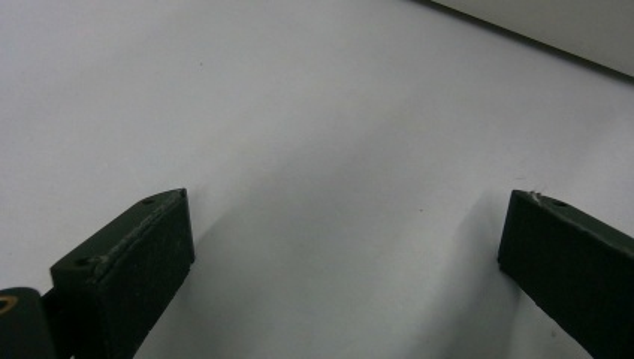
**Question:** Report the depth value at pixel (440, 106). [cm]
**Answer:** around 12.6 centimetres

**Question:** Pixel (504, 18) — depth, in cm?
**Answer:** around 13.2 centimetres

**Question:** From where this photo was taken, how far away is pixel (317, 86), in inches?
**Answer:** around 5.1 inches

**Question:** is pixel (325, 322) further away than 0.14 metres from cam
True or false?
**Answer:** false

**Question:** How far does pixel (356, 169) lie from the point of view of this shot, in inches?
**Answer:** around 4.5 inches

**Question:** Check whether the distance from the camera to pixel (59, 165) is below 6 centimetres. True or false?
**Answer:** false

